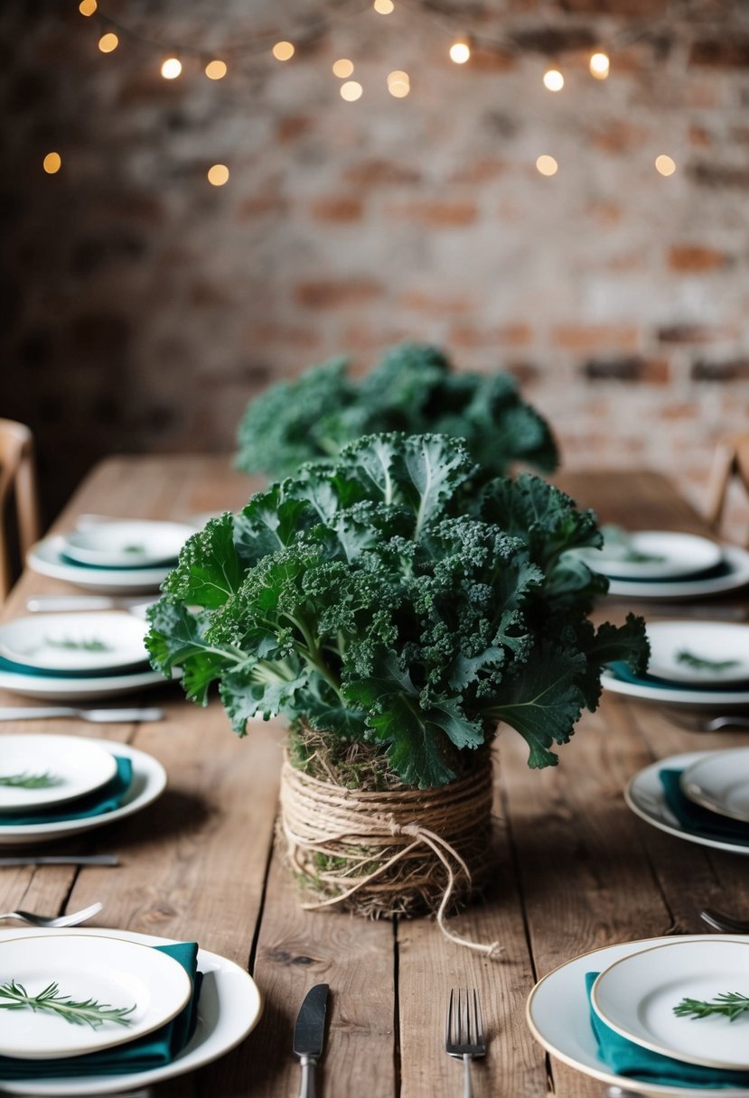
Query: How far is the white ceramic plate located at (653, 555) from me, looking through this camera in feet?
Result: 9 feet
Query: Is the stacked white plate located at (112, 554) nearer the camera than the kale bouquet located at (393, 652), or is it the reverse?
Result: The kale bouquet
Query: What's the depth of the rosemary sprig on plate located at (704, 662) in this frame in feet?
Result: 8 feet
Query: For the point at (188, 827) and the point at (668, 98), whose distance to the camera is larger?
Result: The point at (668, 98)
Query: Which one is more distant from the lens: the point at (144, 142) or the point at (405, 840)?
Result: The point at (144, 142)
